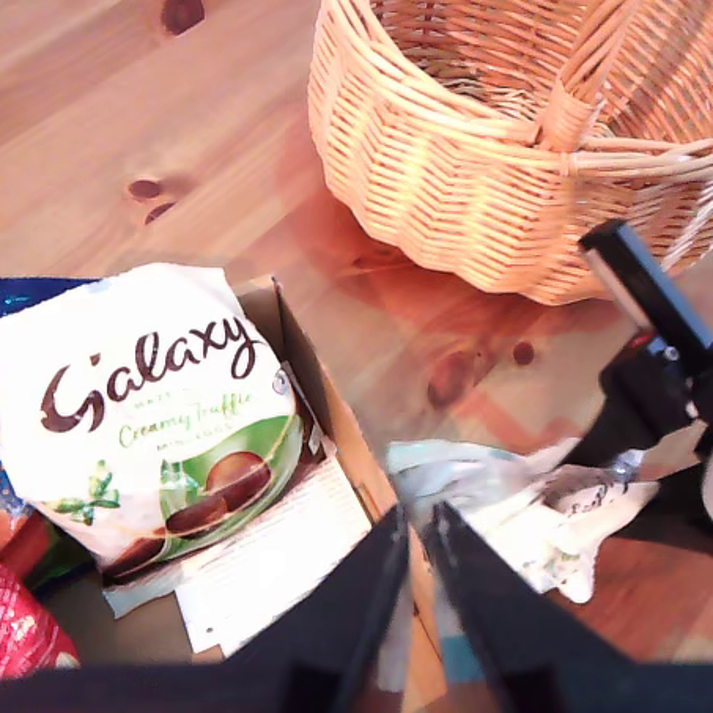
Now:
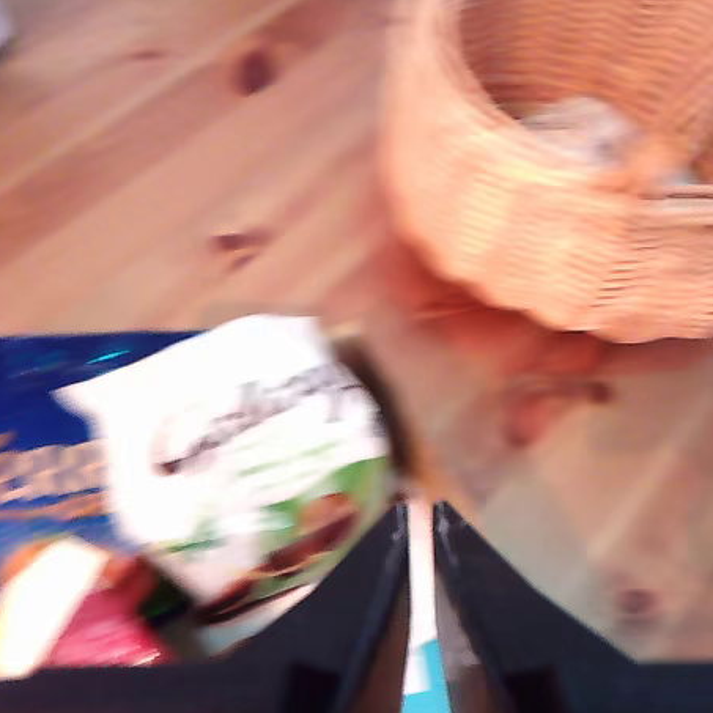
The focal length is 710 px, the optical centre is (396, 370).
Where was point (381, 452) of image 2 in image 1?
[292, 409]
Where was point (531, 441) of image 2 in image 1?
[452, 401]
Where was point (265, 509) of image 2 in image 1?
[169, 467]
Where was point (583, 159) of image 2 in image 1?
[496, 114]
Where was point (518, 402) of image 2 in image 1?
[441, 362]
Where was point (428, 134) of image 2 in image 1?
[347, 80]
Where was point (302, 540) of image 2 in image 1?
[211, 499]
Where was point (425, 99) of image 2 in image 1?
[343, 43]
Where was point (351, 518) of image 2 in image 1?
[264, 477]
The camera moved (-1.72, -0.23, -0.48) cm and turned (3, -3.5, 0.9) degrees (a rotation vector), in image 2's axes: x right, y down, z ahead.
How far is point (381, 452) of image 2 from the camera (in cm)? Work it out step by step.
Same point in image 1: (292, 409)
Lens distortion: small
Corrected for the turn = (292, 409) rotated by (-3, 3.5, -0.9) degrees = (337, 447)
Disparity in x = 337 - 381 = -44 px
Pixels from centre = 337 - 396 = -59 px
Depth = (focal length · move right - pixels from centre · move ahead) / disparity = (710 · (-1.72) - (-59) · (-0.48)) / (-44) = (-1221.2 - 28.32) / (-44) = -1249.52 / (-44) = 28.4 cm
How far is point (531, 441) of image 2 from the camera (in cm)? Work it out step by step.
Same point in image 1: (452, 401)
Lens distortion: small
Corrected for the turn = (452, 401) rotated by (-3, 3.5, -0.9) degrees = (497, 437)
Disparity in x = 497 - 531 = -34 px
Pixels from centre = 497 - 396 = 101 px
Depth = (focal length · move right - pixels from centre · move ahead) / disparity = (710 · (-1.72) - 101 · (-0.48)) / (-34) = (-1221.2 - (-48.48)) / (-34) = -1172.72 / (-34) = 34.5 cm
